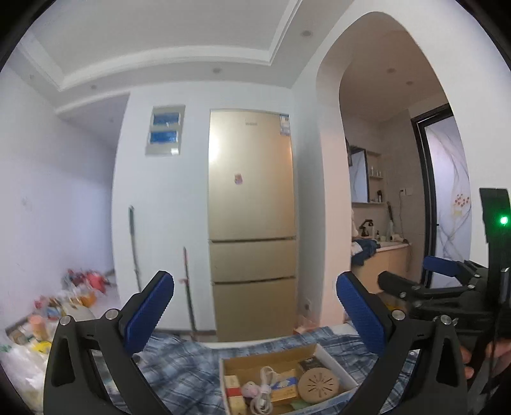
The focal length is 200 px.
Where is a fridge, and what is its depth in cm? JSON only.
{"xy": [251, 195], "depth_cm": 111.8}
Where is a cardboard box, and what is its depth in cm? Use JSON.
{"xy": [245, 368], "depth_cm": 34.8}
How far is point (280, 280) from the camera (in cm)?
113.5
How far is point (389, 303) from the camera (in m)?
1.788
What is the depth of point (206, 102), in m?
1.577
